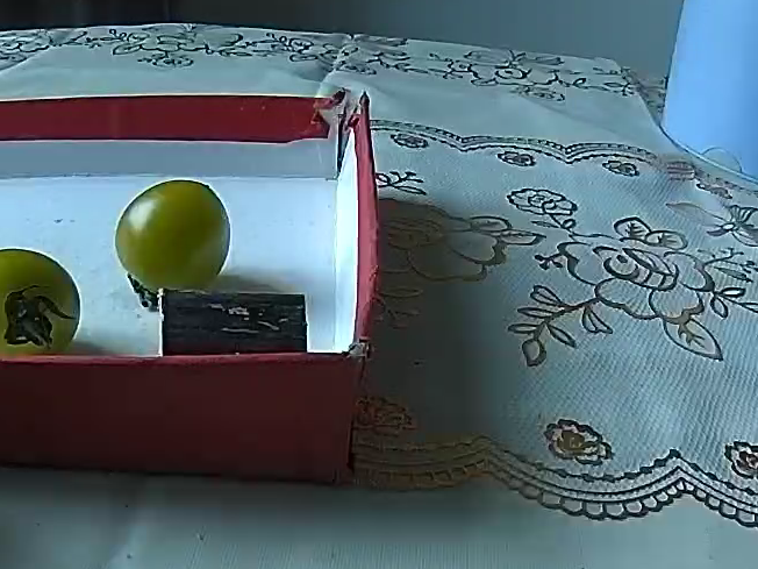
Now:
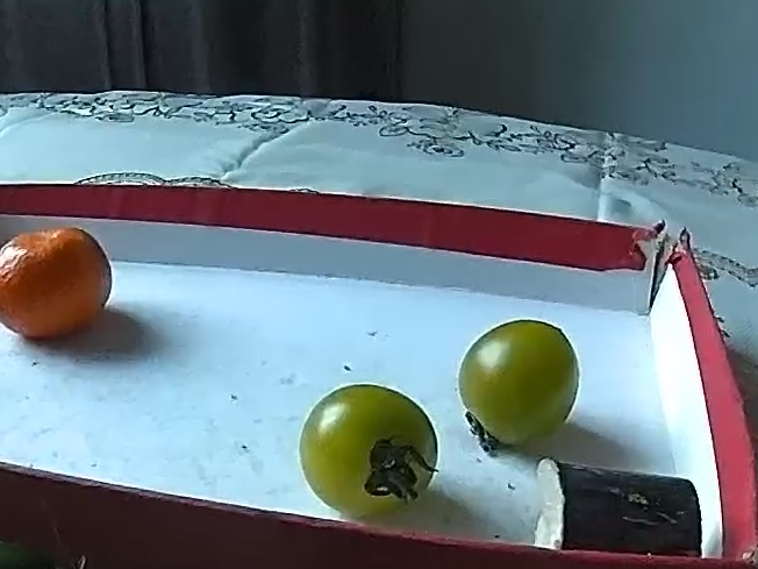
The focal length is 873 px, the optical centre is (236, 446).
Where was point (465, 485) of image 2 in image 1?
[117, 336]
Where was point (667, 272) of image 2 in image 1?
[349, 136]
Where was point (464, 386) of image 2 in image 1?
[119, 248]
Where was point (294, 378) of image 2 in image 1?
out of view
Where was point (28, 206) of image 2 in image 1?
out of view
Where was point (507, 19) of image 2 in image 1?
out of view
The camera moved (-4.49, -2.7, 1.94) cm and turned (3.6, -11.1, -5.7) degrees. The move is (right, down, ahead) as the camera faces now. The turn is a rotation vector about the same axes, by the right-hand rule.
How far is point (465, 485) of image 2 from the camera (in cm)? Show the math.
In image 1: (117, 336)
Lens distortion: small
Without the rotation = (117, 336) rotated by (-3.6, 11.1, 5.7) degrees = (296, 389)
Parallax in x = 296 - 465 = -169 px
Pixels from centre = 296 - 236 = 60 px
Depth = (focal length · move right - pixels from centre · move ahead) / parallax = (873 · (-4.49) - 60 · 1.94) / (-169) = (-3919.77 - 116.4) / (-169) = -4036.17 / (-169) = 23.9 cm
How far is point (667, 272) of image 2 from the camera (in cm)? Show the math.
In image 1: (349, 136)
Lens distortion: too large to triangulate
Depth by eye ≈ 29.4 cm
